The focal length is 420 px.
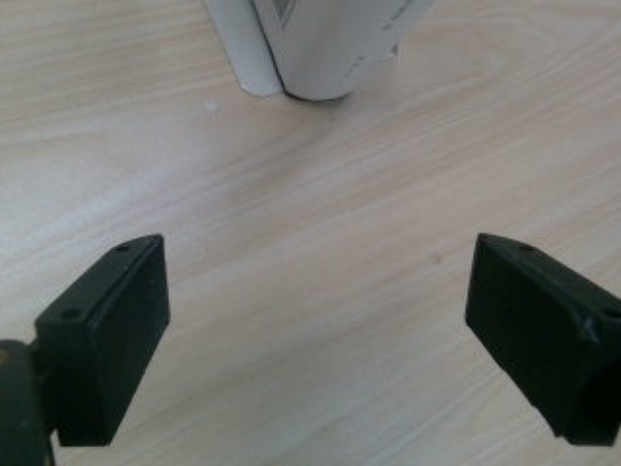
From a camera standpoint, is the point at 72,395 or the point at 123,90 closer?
the point at 72,395

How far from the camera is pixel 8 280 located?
148mm

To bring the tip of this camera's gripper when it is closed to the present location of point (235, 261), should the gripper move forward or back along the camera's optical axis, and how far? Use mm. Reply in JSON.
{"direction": "forward", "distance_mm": 65}

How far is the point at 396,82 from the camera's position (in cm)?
22.1

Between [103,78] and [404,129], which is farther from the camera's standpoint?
[404,129]

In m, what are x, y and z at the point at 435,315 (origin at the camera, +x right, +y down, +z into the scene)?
(0.060, 0.040, 0.208)

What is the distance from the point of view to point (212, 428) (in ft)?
0.54

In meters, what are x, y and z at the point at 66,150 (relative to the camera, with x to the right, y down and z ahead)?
(-0.098, -0.033, 0.161)

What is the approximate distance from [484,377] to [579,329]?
0.16 m

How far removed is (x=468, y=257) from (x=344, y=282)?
0.07 meters

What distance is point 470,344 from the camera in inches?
8.38

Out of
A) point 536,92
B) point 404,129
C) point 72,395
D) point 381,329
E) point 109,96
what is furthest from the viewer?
point 536,92

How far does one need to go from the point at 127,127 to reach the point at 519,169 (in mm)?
204

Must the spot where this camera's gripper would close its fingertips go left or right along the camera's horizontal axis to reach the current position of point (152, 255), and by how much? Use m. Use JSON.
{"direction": "left", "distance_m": 0.034}

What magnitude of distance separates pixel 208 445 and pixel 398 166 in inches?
6.02

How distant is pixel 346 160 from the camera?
0.20m

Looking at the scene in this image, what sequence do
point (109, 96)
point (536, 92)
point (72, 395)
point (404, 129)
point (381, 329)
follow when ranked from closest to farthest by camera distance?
point (72, 395)
point (109, 96)
point (381, 329)
point (404, 129)
point (536, 92)

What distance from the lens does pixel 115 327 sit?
0.229 feet

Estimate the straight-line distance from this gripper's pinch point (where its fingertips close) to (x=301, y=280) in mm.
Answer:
75

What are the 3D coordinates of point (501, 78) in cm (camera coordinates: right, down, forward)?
(10.8, -8.8, 24.7)

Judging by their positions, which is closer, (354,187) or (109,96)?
(109,96)

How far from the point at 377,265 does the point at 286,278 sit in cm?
4.5

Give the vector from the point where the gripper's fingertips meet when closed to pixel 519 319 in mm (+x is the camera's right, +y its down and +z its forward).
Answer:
(40, 9, -28)

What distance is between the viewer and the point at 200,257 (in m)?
0.17

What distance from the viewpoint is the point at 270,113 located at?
0.638 ft

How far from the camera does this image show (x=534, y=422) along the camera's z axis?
0.22 metres

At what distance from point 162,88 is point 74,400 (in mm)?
148
